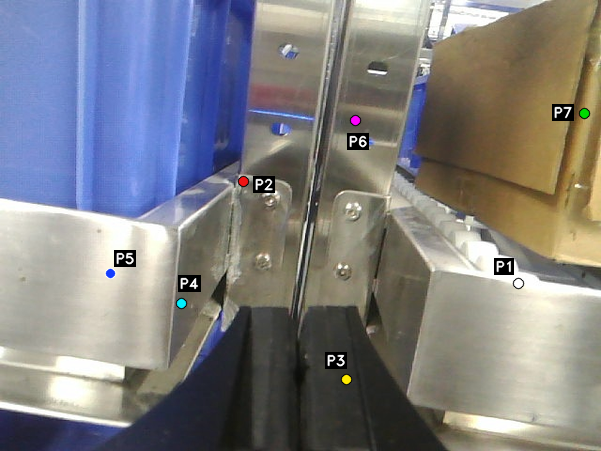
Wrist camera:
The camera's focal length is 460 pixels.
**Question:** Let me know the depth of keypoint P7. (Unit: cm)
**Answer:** roughly 28.5 cm

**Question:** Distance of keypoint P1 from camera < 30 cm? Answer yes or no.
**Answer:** yes

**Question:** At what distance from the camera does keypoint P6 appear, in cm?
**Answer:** roughly 29.9 cm

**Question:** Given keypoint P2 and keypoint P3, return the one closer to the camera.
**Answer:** keypoint P3

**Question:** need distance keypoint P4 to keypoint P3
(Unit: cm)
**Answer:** roughly 13.7 cm

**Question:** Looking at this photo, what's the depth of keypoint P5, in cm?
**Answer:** roughly 19.6 cm

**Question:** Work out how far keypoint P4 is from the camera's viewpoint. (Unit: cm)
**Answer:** roughly 20.4 cm

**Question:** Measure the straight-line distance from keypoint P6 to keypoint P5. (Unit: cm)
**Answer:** roughly 17.7 cm

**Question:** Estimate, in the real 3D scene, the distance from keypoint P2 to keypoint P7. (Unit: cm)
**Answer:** roughly 21.3 cm

